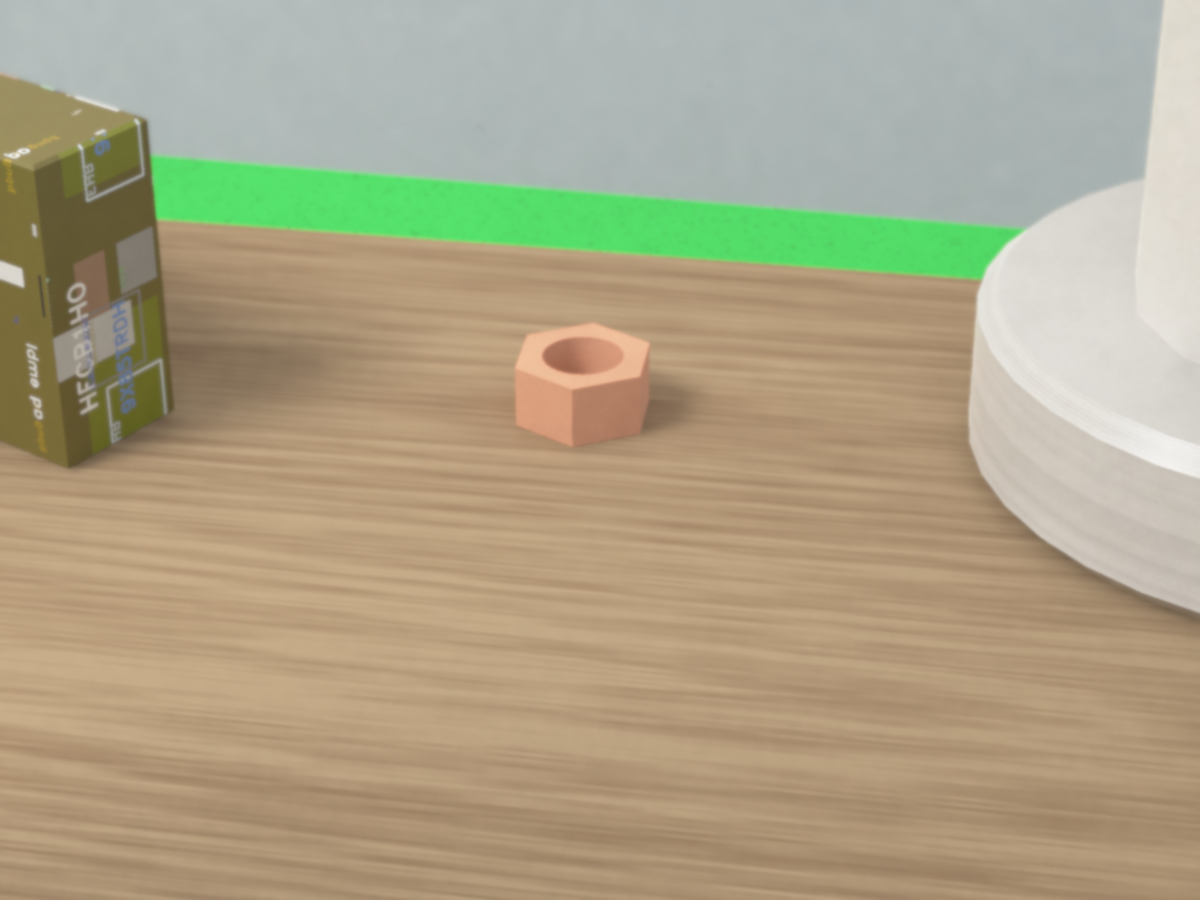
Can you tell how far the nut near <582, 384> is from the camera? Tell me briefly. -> From the viewpoint of this photo, the nut near <582, 384> is 54.0 cm away.
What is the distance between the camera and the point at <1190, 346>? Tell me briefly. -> From the lens, the point at <1190, 346> is about 50.2 cm away.
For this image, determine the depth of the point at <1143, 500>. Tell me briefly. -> From the lens, the point at <1143, 500> is about 48.2 cm away.
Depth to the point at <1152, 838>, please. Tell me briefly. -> In camera coordinates, the point at <1152, 838> has a depth of 43.4 cm.
